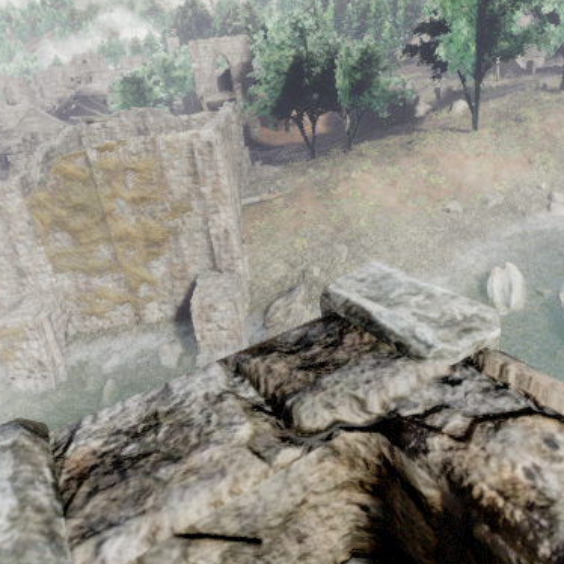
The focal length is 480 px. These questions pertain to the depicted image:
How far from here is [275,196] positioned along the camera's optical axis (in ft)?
104

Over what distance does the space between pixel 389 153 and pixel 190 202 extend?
17.9 m

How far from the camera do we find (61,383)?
2410 centimetres

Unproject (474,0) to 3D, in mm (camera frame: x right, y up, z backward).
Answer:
(12881, 18891, -30921)

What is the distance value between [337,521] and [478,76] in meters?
38.3

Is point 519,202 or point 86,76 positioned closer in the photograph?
point 519,202

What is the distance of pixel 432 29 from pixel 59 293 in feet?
104

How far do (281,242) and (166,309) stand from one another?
7.83 metres

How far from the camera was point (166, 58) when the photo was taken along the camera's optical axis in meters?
58.3

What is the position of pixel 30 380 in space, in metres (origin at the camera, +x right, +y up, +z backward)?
(-12.16, -4.71, -24.16)

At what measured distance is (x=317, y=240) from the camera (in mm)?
28877

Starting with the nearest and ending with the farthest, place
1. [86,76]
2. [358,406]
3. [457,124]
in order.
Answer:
[358,406], [457,124], [86,76]

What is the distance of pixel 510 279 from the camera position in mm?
23822

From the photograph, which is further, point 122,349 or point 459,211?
point 459,211

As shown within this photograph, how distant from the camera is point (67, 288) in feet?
84.4

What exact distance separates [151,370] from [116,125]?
17.0 meters

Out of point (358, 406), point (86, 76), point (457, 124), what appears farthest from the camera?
point (86, 76)

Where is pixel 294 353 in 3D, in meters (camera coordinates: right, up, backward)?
(0.03, -0.16, -1.13)

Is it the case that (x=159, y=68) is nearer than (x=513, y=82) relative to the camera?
No

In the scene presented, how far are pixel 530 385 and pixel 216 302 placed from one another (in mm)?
21566

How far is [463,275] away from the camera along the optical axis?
25513mm

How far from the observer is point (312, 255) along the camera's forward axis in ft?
91.8

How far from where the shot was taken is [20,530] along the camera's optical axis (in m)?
0.74
